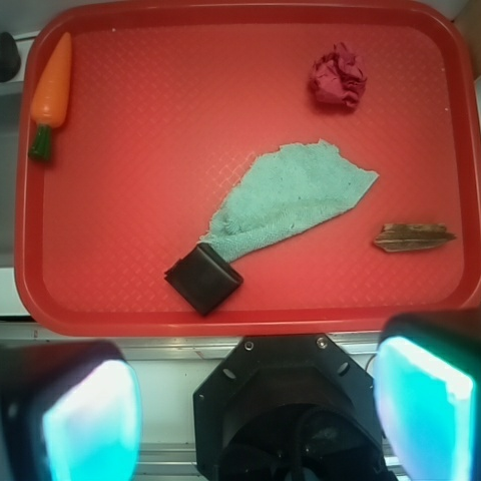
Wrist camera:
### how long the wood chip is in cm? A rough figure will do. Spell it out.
seven centimetres

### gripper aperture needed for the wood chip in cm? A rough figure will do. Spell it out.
two centimetres

